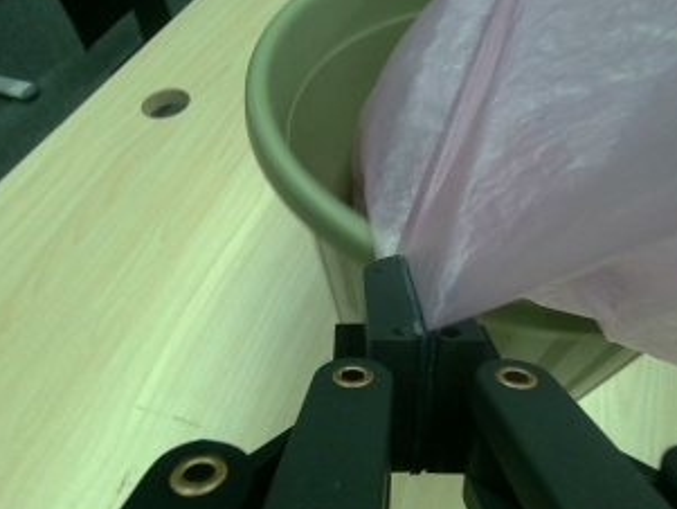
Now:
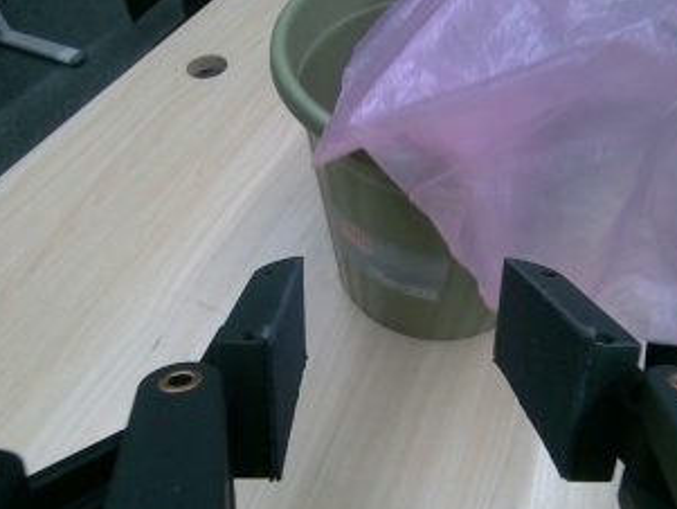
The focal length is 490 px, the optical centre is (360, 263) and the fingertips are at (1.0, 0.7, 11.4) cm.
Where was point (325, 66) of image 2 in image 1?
[322, 100]
